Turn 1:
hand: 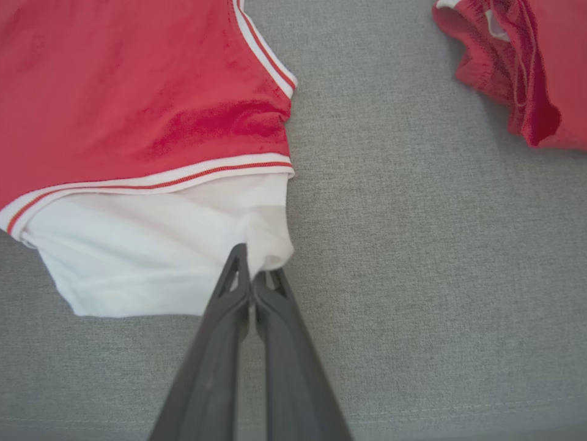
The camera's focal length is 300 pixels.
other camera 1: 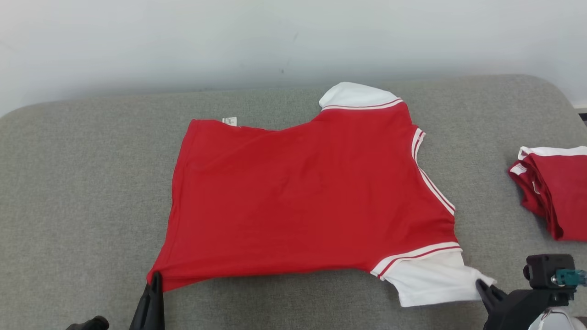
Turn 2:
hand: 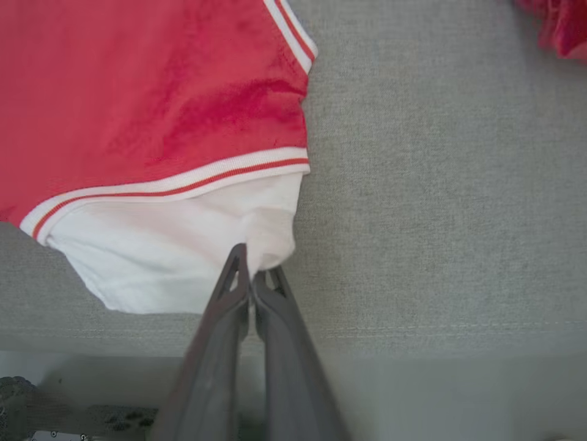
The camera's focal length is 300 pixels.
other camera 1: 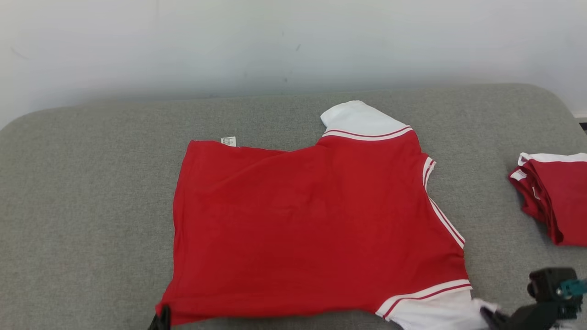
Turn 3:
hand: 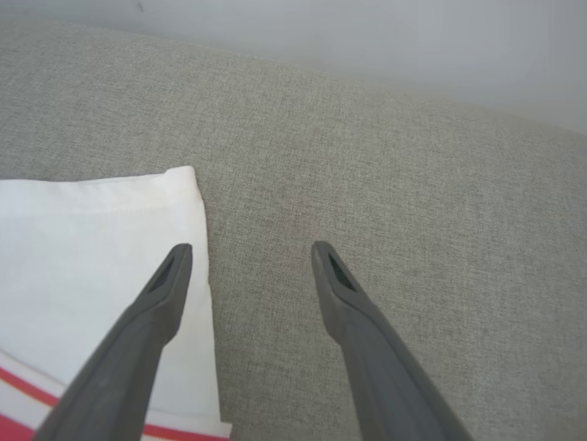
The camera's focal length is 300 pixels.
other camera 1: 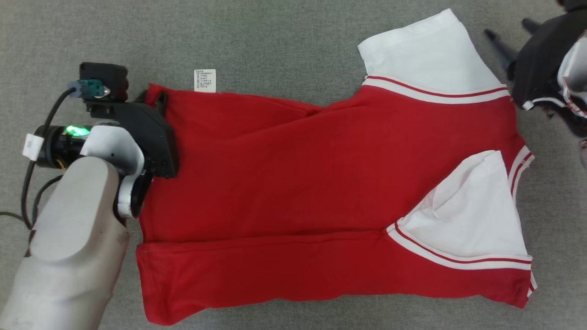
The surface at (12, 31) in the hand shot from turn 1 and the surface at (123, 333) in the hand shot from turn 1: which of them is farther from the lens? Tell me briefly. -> Looks like the surface at (12, 31) in the hand shot from turn 1.
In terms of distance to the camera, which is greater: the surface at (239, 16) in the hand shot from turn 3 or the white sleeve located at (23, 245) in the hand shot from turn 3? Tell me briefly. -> The surface at (239, 16) in the hand shot from turn 3.
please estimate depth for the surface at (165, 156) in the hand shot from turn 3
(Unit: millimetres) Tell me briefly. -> Looks like 167 millimeters.
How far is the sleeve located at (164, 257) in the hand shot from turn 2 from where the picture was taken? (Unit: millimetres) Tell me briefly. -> Looks like 146 millimeters.
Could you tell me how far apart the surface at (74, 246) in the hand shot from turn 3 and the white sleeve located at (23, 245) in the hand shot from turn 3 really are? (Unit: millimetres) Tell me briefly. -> That's roughly 25 millimeters.
